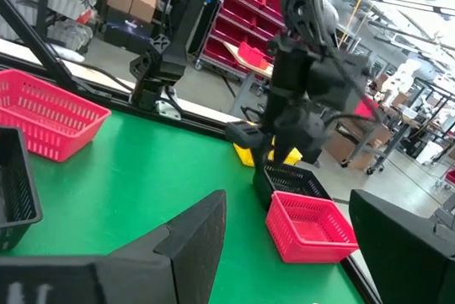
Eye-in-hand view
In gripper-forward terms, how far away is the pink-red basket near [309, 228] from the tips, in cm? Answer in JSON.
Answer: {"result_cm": 34.5}
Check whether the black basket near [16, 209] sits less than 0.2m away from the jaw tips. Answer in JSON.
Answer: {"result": false}
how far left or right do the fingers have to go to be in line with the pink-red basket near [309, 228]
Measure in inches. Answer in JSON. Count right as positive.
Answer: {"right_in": 3.2}
